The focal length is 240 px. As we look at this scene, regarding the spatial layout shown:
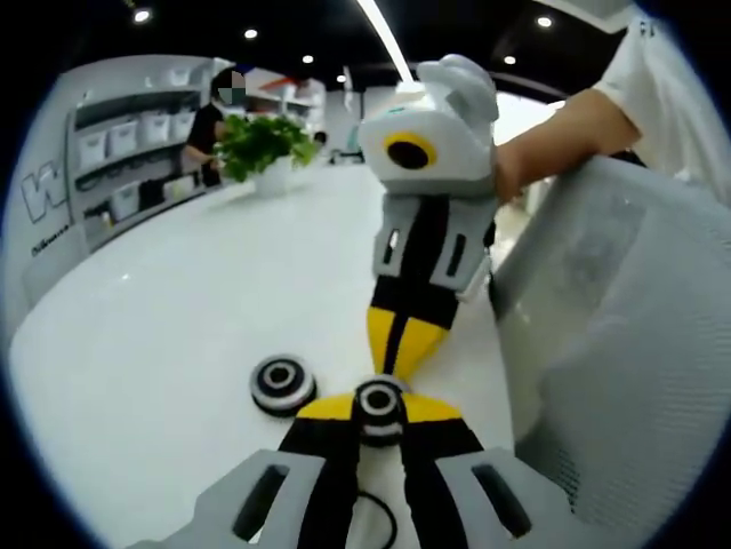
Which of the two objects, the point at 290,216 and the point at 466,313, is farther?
the point at 290,216

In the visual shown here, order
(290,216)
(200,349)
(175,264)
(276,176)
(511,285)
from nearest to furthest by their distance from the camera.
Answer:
1. (200,349)
2. (511,285)
3. (175,264)
4. (290,216)
5. (276,176)

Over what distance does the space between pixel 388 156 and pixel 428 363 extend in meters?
0.141

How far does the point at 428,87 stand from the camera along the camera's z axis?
3.76 inches

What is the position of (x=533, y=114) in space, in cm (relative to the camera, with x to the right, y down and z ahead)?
(335.2, -346.8, 333.5)

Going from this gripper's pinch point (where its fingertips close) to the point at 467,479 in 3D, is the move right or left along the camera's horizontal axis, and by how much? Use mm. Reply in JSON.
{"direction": "right", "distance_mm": 21}

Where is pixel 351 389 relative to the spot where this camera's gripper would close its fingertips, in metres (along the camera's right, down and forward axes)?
(-0.018, 0.013, 0.034)

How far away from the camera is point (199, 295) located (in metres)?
0.239

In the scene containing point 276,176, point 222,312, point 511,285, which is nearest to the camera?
point 222,312

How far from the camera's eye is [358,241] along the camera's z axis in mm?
363

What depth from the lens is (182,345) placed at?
169mm

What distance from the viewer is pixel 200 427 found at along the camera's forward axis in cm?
10.9

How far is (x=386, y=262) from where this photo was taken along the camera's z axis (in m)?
0.161

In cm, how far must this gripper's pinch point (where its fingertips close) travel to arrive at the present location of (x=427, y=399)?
2.6

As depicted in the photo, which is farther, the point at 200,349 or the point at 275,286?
the point at 275,286

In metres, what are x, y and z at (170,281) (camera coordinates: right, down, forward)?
(-0.296, 0.001, 0.265)

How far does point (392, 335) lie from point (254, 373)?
92mm

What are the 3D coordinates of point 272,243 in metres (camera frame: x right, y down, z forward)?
(-0.163, -0.062, 0.366)

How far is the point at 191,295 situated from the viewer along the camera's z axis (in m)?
0.237

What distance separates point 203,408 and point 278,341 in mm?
85

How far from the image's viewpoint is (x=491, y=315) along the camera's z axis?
0.215 meters

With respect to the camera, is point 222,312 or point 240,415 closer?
point 240,415

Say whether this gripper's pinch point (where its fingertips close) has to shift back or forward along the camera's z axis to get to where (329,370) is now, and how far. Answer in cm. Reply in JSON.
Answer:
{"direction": "forward", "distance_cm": 4.9}

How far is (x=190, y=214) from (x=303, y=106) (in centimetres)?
380.0

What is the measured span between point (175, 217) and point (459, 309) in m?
0.928

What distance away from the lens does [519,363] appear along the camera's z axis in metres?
0.179

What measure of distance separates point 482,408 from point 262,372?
5.69 inches
